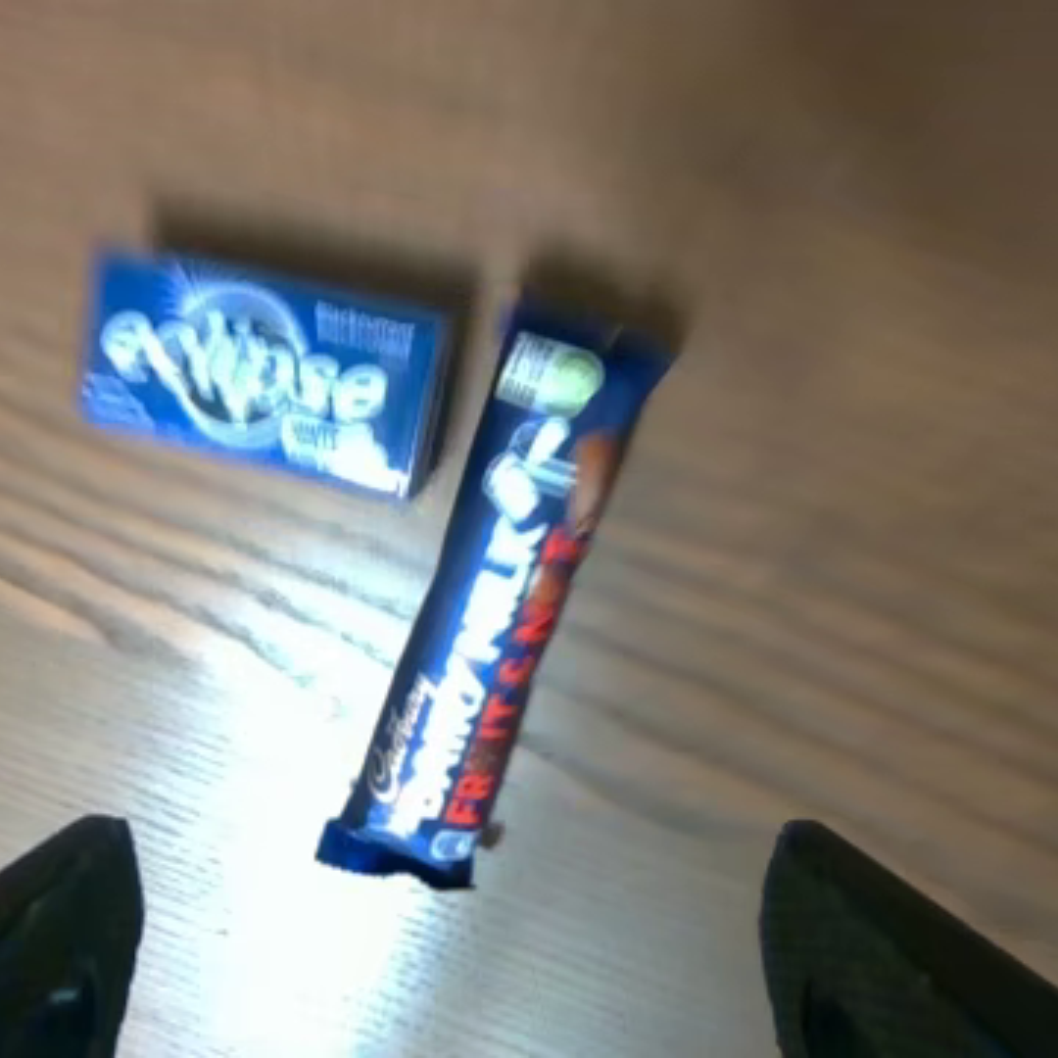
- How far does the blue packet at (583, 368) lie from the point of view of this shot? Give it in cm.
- 19.1 cm
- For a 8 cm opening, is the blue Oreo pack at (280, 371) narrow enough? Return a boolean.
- True
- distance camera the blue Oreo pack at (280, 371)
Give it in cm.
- 19.6 cm
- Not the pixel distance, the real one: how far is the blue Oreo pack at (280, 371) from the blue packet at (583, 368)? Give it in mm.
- 62 mm
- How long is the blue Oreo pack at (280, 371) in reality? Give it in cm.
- 7.6 cm
